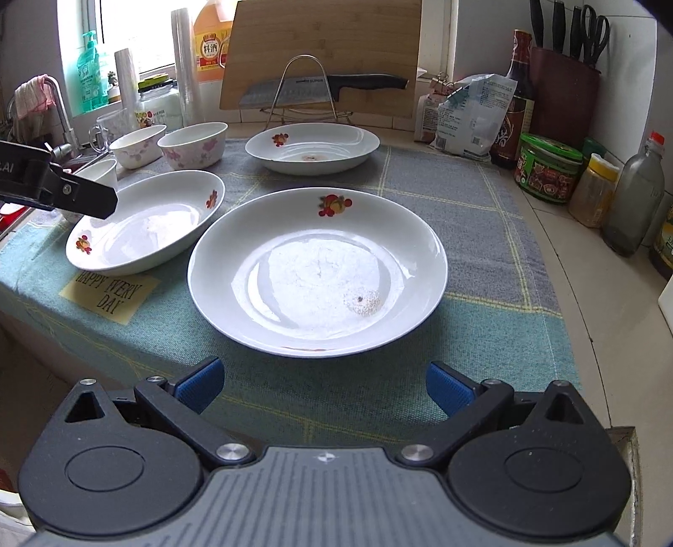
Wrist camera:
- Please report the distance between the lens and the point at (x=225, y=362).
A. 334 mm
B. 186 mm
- B.
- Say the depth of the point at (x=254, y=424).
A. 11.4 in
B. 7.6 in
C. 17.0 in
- B.
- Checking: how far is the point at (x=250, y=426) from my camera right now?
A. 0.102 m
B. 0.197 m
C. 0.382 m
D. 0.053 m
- B.
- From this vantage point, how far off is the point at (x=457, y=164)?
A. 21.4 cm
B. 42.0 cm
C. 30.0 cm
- B.
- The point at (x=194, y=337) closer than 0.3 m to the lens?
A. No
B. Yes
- B.
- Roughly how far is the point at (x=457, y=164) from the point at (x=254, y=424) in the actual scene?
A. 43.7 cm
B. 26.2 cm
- A.
